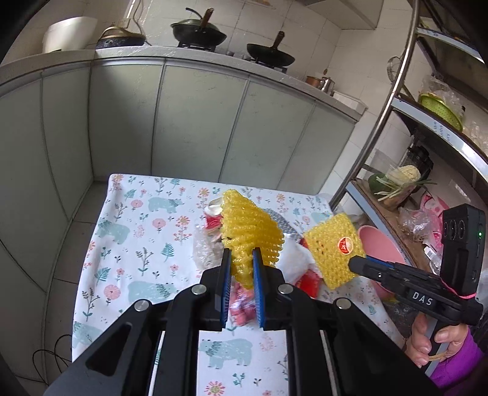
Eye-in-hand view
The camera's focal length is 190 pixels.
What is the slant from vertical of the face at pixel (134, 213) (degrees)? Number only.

90

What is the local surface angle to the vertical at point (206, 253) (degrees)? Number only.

32

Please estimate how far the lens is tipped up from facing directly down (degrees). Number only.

53

